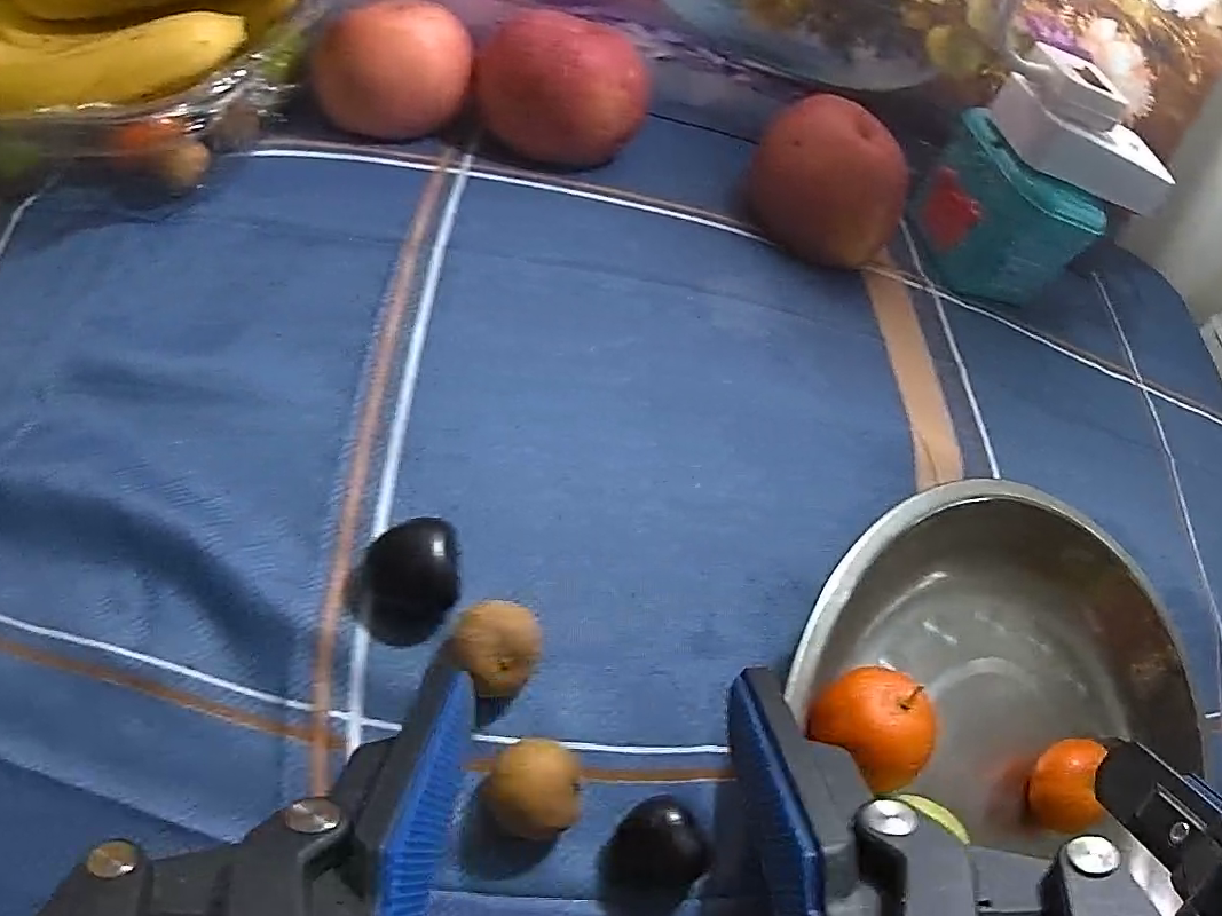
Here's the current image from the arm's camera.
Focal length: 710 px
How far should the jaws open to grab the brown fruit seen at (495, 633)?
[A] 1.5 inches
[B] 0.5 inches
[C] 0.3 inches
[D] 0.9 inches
D

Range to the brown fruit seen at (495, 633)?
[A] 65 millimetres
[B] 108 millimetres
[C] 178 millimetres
C

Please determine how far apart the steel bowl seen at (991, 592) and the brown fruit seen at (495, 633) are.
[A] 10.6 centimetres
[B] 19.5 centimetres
B

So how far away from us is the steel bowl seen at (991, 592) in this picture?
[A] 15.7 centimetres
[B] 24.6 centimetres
B

